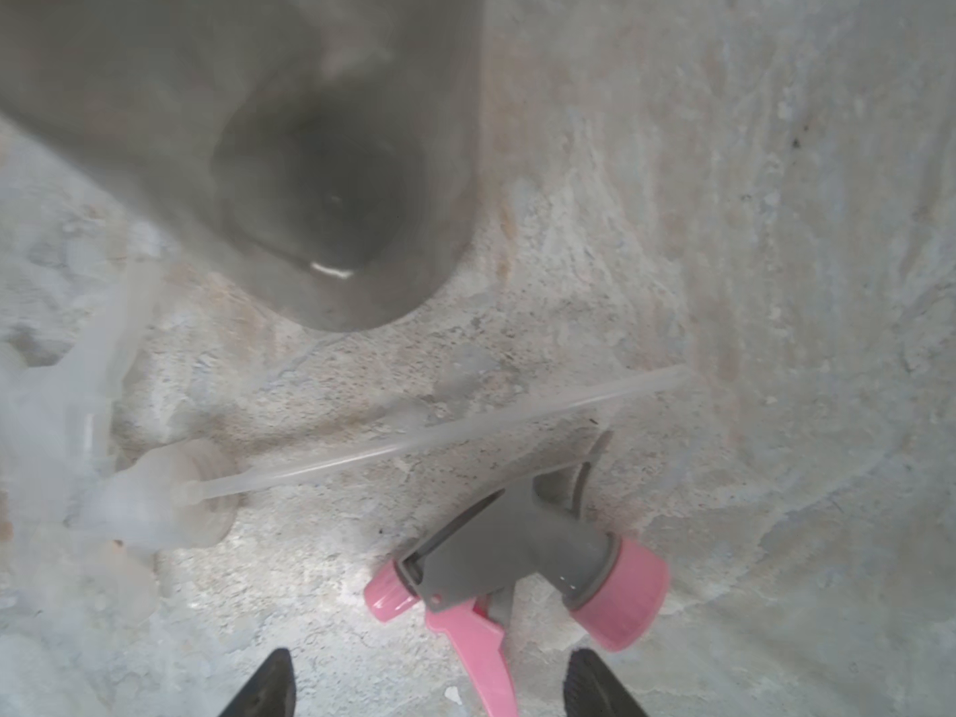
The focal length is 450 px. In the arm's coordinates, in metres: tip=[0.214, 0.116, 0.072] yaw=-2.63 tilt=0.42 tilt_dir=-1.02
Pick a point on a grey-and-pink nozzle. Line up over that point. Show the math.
Grey-and-pink nozzle: at (525, 555)
Where the gripper would land: (435, 576)
Gap right in the image ≈ 0.027 m
Gap up in the image ≈ 0.008 m
Image right, in the arm's axes = (cos(yaw), sin(yaw)) = (cos(-2.63), sin(-2.63)) = (-0.872, -0.490)
Image up, in the arm's axes = (-sin(yaw), cos(yaw)) = (0.490, -0.872)
Move = gap right × image right + gap up × image up = 0.027 × (-0.872, -0.490) + 0.008 × (0.490, -0.872) = (-0.020, -0.020) m
New position = tip + move = (0.214, 0.116) + (-0.020, -0.020) = (0.194, 0.096) m
Length of the move = √((-0.020)² + (-0.020)²) = 0.028 m
Lined up before the move (within 0.02 m)? 0.028 ≥ 0.02, so no
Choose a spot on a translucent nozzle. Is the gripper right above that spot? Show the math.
Translucent nozzle: at (97, 438)
Where the gripper would land: (435, 576)
Gap right in the image ≈ -0.110 m
Gap up in the image ≈ 0.040 m
Image right, in the arm's axes = (cos(yaw), sin(yaw)) = (cos(-2.63), sin(-2.63)) = (-0.872, -0.490)
Image up, in the arm's axes = (-sin(yaw), cos(yaw)) = (0.490, -0.872)
Move = gap right × image right + gap up × image up = -0.110 × (-0.872, -0.490) + 0.040 × (0.490, -0.872) = (0.116, 0.019) m
New position = tip + move = (0.214, 0.116) + (0.116, 0.019) = (0.330, 0.135) m
Length of the move = √(0.116² + 0.019²) = 0.118 m
Lined up (within 0.02 m)? 0.118 ≥ 0.02, so no
